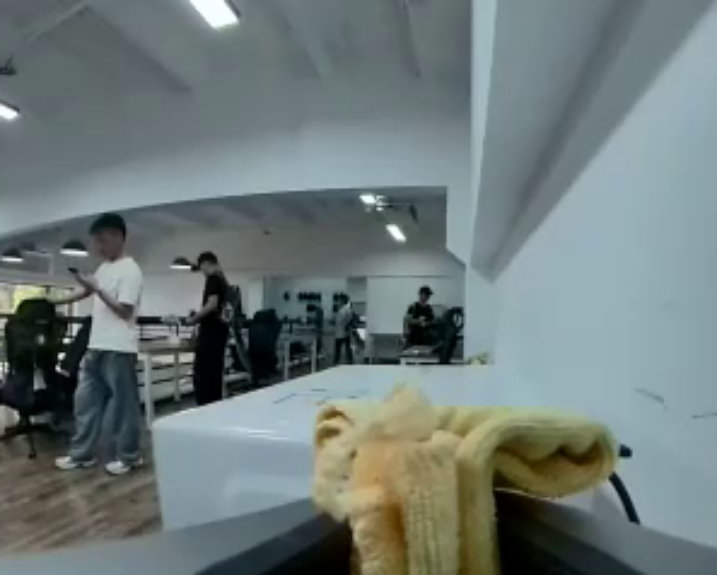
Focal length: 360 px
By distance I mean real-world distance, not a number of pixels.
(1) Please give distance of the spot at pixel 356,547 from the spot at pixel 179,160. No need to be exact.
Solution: 4.0 metres
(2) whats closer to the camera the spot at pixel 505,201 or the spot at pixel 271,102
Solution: The spot at pixel 505,201
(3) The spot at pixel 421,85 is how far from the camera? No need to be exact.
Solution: 2.8 metres
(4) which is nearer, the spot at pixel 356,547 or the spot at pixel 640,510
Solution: The spot at pixel 356,547
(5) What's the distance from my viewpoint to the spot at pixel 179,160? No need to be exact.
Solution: 3.4 metres
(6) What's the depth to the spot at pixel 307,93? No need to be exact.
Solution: 3.1 metres
